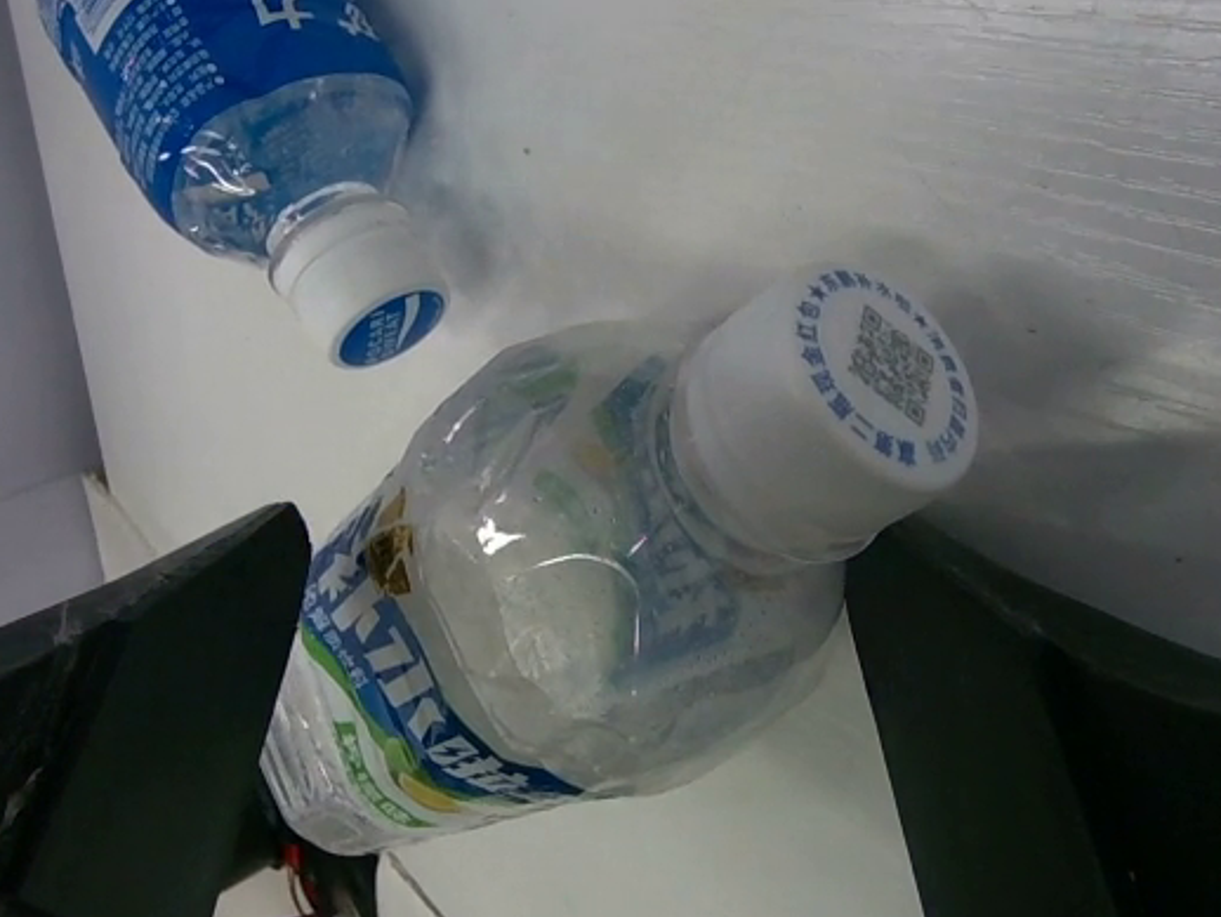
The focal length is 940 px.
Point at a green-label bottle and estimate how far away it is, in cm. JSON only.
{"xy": [531, 654], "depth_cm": 11.8}
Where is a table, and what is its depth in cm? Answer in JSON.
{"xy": [908, 60], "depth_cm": 12.5}
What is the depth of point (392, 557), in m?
0.14
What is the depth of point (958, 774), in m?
0.10
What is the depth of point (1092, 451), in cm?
11.9
